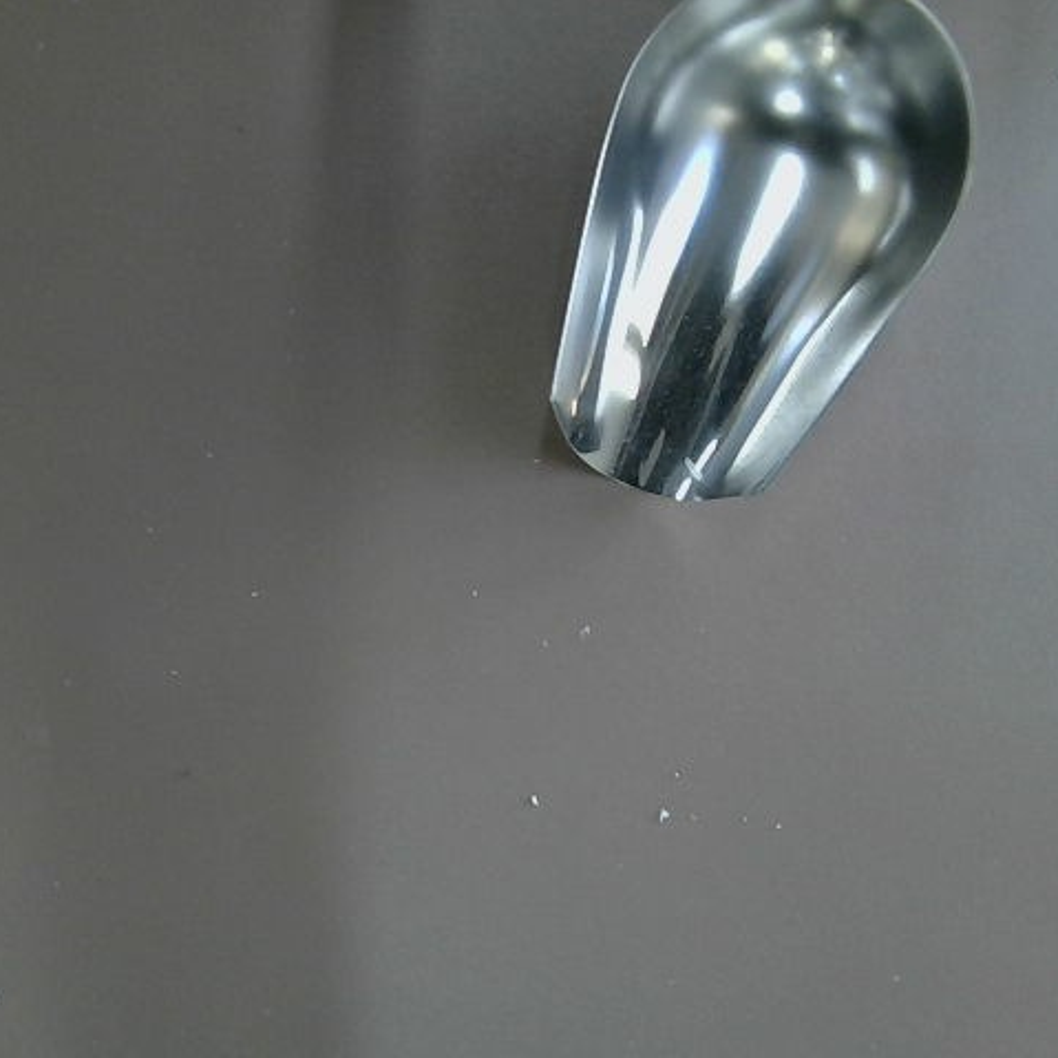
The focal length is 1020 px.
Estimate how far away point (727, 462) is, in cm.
30.1
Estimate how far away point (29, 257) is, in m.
0.302
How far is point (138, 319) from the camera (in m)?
0.304
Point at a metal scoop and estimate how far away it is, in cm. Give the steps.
Pixel: (785, 164)
Edge pixels: (593, 199), (913, 278)
Size in pixels = √((913 - 593)² + (278 - 199)²) = 330 px
Real size ≈ 9.5 cm
Depth = focal length · real size / size in pixels = 1020 · 9.5 / 330 = 29.4 cm
